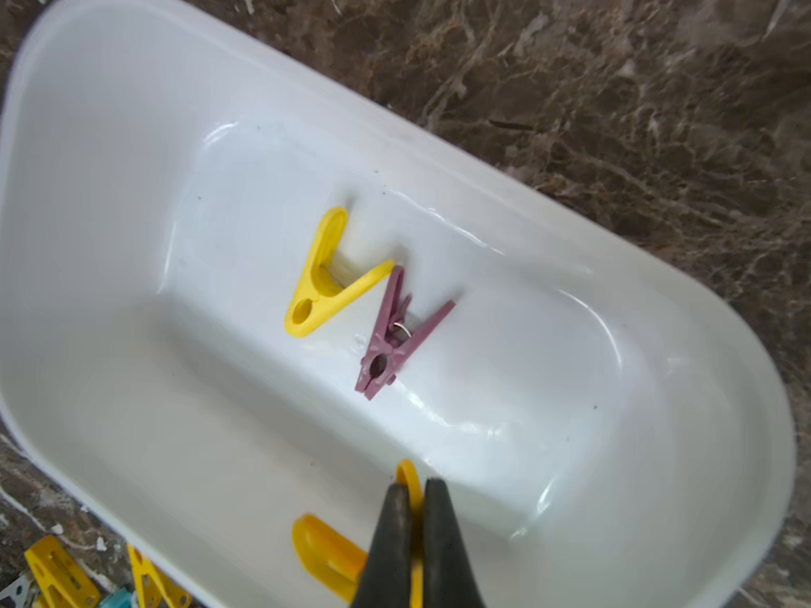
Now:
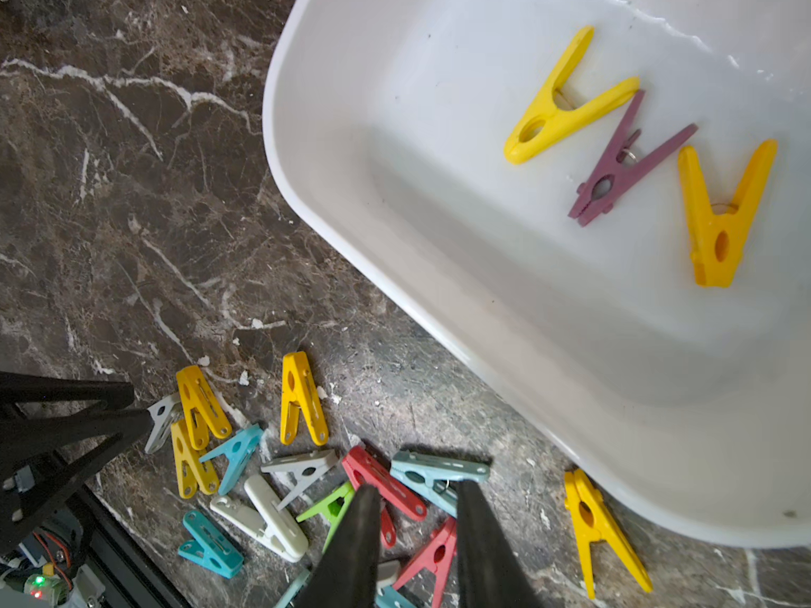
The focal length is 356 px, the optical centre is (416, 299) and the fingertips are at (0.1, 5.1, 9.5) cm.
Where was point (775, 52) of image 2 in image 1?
[498, 237]
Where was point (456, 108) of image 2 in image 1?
[240, 273]
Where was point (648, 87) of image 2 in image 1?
[407, 255]
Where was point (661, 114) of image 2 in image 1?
[425, 281]
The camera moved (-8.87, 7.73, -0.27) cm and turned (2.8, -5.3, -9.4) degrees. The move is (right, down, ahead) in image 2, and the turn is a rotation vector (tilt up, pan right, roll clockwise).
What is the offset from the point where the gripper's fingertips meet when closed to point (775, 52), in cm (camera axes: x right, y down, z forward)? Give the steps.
Match in image 1: (498, 237)
Lens distortion: small
Corrected for the turn = (498, 237) rotated by (-2.8, 5.3, 9.4) degrees = (541, 270)
Disparity in x = 541 - 775 = -234 px
Pixels from centre = 541 - 416 = 125 px
Depth = (focal length * move right - pixels from centre * move ahead) / disparity = (356 * (-8.87) - 125 * (-0.27)) / (-234) = (-3157.72 - (-33.75)) / (-234) = -3123.97 / (-234) = 13.4 cm
Right of the camera: about 13.6 cm
Down from the camera: about -8.8 cm
From the fingertips = (right, down, depth) - fingertips = (13.6, -8.8, 13.4) - (0.1, 5.1, 9.5) = (13.5, -13.9, 3.9) cm
Between the fingers? no
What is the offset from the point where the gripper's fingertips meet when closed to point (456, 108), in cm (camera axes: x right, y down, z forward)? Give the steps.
Match in image 1: (240, 273)
Lens distortion: small
Corrected for the turn = (240, 273) rotated by (-2.8, 5.3, 9.4) degrees = (285, 267)
Disparity in x = 285 - 456 = -171 px
Pixels from centre = 285 - 416 = -131 px
Depth = (focal length * move right - pixels from centre * move ahead) / disparity = (356 * (-8.87) - (-131) * (-0.27)) / (-171) = (-3157.72 - 35.37) / (-171) = -3193.09 / (-171) = 18.7 cm
Right of the camera: about 2.1 cm
Down from the camera: about -9.4 cm
From the fingertips = (right, down, depth) - fingertips = (2.1, -9.4, 18.7) - (0.1, 5.1, 9.5) = (2.0, -14.5, 9.2) cm
Between the fingers? no
